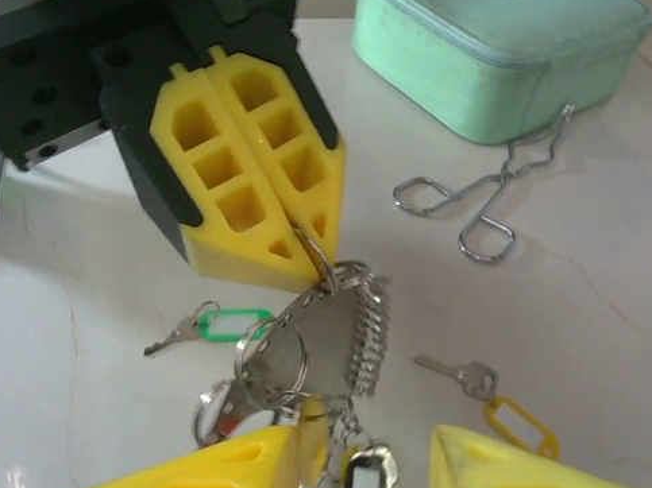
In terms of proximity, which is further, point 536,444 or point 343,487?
point 536,444

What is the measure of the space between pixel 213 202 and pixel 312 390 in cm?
5.6

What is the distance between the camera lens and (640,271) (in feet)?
1.31

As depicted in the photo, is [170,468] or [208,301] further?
[208,301]

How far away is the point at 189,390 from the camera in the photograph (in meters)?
0.30

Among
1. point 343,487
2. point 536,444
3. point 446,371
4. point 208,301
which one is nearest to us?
point 343,487

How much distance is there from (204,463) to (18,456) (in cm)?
25.3

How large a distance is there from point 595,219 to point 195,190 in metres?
0.40

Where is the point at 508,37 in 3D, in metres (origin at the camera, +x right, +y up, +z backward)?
(0.155, 0.176, -0.447)

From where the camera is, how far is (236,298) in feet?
1.15

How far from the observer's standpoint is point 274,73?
0.14 m

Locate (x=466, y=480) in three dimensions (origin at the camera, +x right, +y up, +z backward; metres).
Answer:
(0.019, -0.032, -0.069)

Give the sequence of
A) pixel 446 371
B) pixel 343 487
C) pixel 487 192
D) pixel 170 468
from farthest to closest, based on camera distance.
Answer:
pixel 487 192
pixel 446 371
pixel 343 487
pixel 170 468

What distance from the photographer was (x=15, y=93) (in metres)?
0.13

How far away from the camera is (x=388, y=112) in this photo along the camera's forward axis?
1.693ft

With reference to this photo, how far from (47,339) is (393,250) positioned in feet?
0.76

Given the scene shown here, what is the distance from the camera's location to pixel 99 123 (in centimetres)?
16.2

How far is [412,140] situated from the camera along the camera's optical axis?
1.598 feet

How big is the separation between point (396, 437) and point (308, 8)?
1.775 ft

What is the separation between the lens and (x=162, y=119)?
13.0cm

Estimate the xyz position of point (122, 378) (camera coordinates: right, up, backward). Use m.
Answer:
(-0.116, -0.077, -0.306)

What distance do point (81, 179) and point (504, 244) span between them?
0.33m
